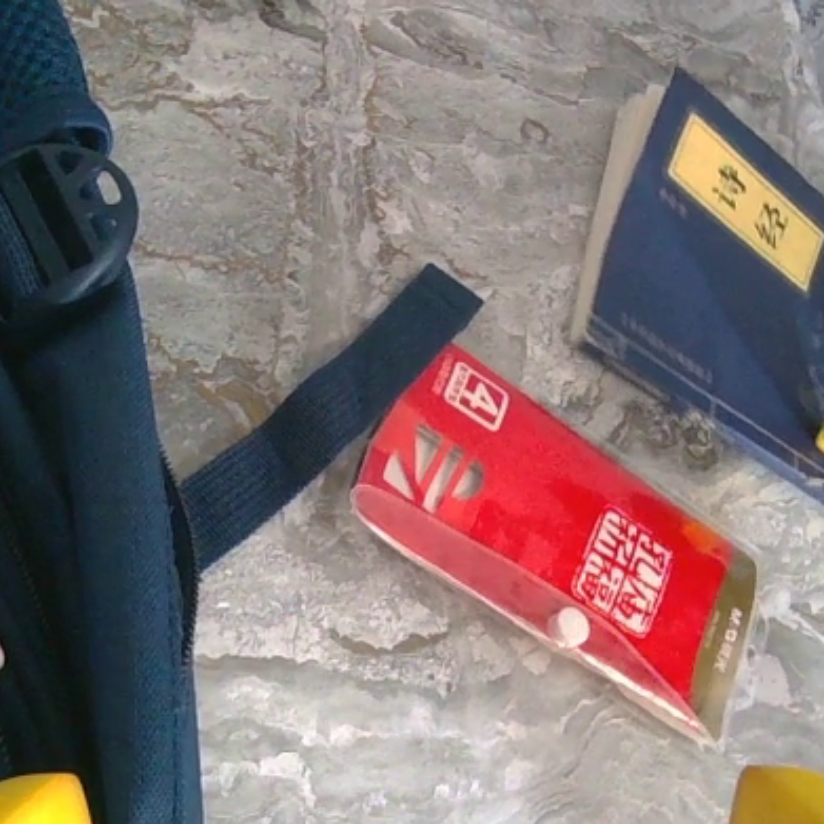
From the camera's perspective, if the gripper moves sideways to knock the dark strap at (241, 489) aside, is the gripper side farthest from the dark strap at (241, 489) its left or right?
right
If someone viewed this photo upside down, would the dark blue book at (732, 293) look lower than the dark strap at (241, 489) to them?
yes
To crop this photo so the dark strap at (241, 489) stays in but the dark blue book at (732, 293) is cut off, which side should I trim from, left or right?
right
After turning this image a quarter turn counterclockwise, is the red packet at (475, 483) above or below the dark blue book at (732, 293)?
below
